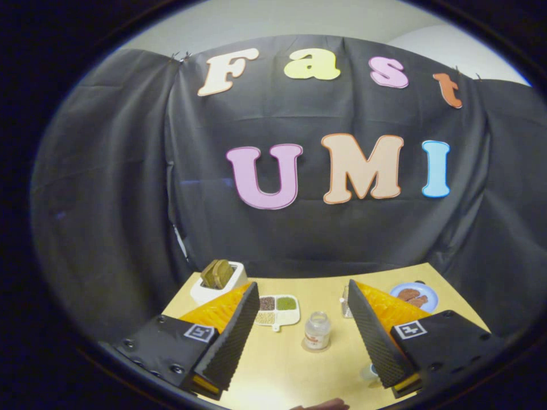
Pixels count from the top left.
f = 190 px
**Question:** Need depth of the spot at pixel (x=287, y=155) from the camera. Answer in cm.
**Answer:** 68.7 centimeters.

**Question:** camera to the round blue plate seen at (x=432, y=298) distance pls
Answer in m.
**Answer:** 0.383 meters.

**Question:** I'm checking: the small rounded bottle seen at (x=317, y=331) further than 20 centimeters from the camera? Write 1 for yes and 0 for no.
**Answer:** 1

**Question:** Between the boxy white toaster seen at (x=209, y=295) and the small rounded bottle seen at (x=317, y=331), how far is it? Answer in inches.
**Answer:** 11.8 inches.

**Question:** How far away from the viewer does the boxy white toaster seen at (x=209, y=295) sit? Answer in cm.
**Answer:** 43.2 centimeters.

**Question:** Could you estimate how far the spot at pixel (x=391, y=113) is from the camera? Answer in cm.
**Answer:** 56.3 centimeters.

